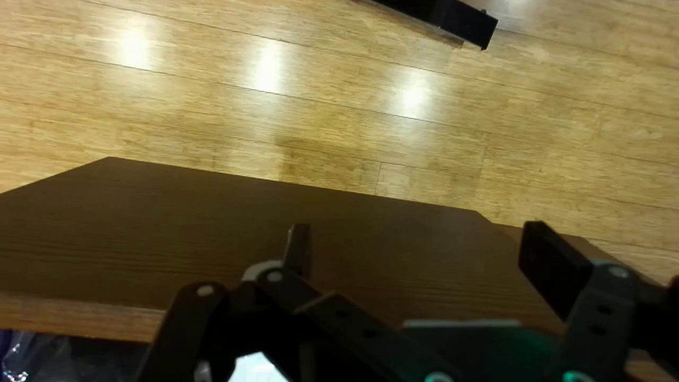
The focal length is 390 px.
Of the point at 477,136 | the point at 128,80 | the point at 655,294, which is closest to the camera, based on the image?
the point at 655,294

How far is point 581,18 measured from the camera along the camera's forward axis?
1109mm

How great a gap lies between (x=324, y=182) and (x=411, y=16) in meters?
0.517

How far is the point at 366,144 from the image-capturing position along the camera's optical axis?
1167 mm

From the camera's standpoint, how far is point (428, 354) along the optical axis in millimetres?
77

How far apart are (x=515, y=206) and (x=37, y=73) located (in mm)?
1425

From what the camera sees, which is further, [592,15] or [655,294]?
[592,15]

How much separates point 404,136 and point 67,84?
93.5 centimetres

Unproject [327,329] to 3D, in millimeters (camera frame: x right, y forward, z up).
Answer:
(-3, 87, -30)

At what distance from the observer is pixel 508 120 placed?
117.7 centimetres

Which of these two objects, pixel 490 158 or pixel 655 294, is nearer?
pixel 655 294

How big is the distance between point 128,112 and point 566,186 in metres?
1.333

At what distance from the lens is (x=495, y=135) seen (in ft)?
3.895

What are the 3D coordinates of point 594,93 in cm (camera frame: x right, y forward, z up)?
(75.9, 117.3, 30.3)

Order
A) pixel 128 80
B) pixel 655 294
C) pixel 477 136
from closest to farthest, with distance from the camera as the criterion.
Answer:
pixel 655 294 → pixel 128 80 → pixel 477 136

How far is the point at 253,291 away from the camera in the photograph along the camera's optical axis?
11.5 cm

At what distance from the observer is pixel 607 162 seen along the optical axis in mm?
1235

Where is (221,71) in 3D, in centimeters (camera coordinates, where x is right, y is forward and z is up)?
(-33.1, 106.7, 33.4)

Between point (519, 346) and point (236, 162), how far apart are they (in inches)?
44.04

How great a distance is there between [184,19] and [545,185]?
3.823ft

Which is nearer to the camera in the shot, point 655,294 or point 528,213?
point 655,294

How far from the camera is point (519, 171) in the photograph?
1.225 m

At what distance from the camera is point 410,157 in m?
1.191
